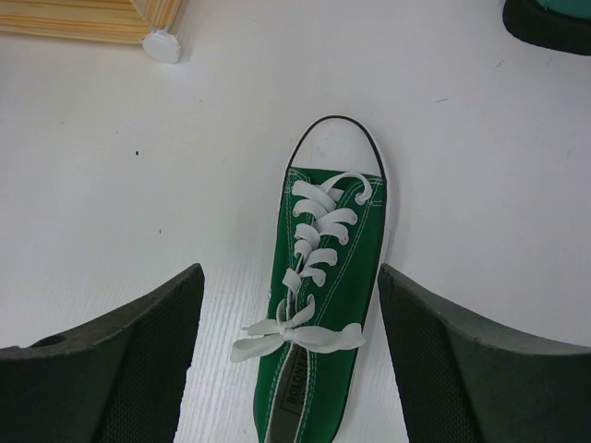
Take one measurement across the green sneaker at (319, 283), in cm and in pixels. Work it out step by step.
Physical size: about 7.2 cm
Edge pixels: (273, 270), (369, 298)
Apparent size = sqrt((369 - 273)^2 + (298 - 270)^2) = 100 px
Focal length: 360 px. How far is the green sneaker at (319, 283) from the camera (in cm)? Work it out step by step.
Distance from the camera = focal length * physical size / apparent size = 360 * 7.2 / 100 = 25.9 cm
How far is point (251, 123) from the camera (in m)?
0.345
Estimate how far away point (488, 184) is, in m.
0.296
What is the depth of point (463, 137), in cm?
31.0
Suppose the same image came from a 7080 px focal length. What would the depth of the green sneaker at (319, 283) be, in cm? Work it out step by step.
Distance from the camera = focal length * physical size / apparent size = 7080 * 7.2 / 100 = 509.8 cm
